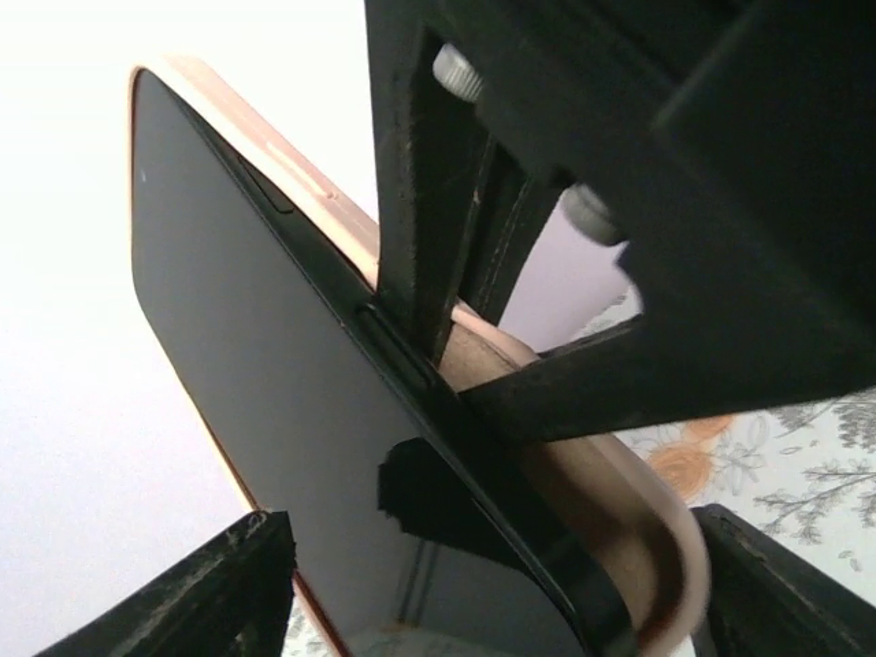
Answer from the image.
Prompt: Side offset from my fingertips to the phone at column 259, row 342? A rough figure will do.
Response: 43 mm left

Prompt: by how far is the phone at column 259, row 342 above or below the gripper axis in the wrist cam image
A rough figure will do.
Response: 21 mm up

Prompt: In the direction the gripper is pointing, how far off is the phone at column 259, row 342? A rough figure will do.
Response: 29 mm

